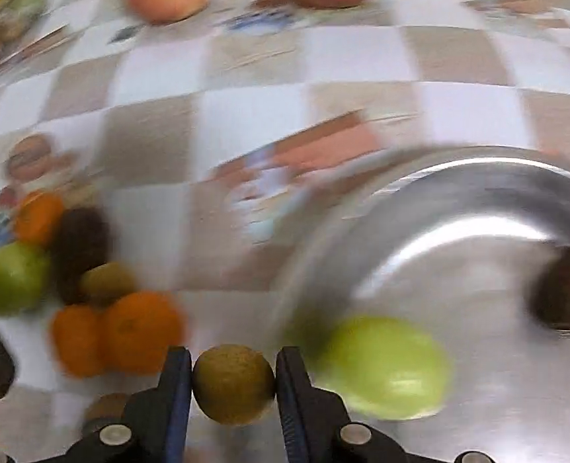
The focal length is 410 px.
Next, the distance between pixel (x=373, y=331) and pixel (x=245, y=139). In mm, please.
128 millimetres
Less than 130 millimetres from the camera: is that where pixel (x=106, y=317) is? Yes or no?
no
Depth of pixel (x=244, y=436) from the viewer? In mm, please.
164 millimetres
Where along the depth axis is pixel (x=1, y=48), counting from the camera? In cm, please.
31.5 centimetres
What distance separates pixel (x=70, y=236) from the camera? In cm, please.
18.5 centimetres
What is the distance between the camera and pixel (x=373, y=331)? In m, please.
0.146 metres
